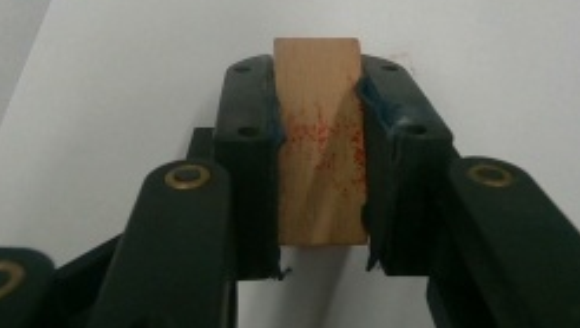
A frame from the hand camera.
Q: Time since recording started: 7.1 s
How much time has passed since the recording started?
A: 7.1 seconds
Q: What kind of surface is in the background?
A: A plain white surface, like paper
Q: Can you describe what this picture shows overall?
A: A dark robotic gripper is seen from above, with its two jaws on either side of a light brown wooden block. The block has red specks on its face, and the background is a plain white surface.
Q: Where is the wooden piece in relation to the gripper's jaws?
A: The wooden piece is between the two dark jaws of the gripper.
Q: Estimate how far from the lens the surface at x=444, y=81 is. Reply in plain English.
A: The camera is separated from the surface at x=444, y=81 by 11cm.
